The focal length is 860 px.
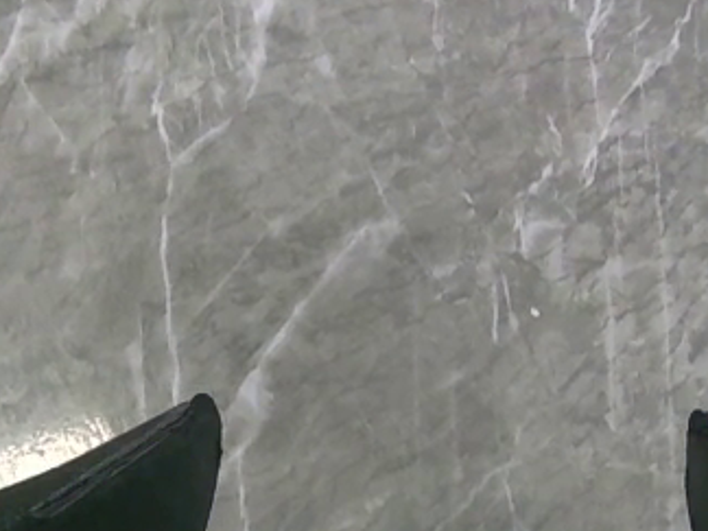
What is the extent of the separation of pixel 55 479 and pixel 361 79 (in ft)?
0.93

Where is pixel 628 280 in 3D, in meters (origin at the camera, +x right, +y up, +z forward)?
(0.123, -0.007, 0.371)

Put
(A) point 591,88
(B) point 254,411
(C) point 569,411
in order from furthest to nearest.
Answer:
(A) point 591,88 → (C) point 569,411 → (B) point 254,411

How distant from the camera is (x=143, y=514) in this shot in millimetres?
121

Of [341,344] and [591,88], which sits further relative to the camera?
[591,88]

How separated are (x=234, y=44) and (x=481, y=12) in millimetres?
114

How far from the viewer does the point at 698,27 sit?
0.42 m

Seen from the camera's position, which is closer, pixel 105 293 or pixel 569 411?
pixel 105 293

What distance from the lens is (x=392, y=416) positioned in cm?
33.2

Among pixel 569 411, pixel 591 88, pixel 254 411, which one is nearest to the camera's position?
pixel 254 411

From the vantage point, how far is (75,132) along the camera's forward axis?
1.120ft

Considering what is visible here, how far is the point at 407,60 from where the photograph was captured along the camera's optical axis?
0.38 m

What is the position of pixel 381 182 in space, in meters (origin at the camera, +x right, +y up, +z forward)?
(0.012, 0.034, 0.360)

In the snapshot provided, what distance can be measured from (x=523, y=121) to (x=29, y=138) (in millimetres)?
200

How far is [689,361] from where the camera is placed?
0.36 meters

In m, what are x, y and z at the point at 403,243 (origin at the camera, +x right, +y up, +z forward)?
(0.021, 0.009, 0.354)

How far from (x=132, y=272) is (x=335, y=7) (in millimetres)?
144

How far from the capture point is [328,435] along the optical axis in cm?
32.6

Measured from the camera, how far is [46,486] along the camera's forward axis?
109 millimetres

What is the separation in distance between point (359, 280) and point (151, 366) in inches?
3.33

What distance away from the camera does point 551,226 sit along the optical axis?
1.216ft

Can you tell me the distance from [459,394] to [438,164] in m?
0.10
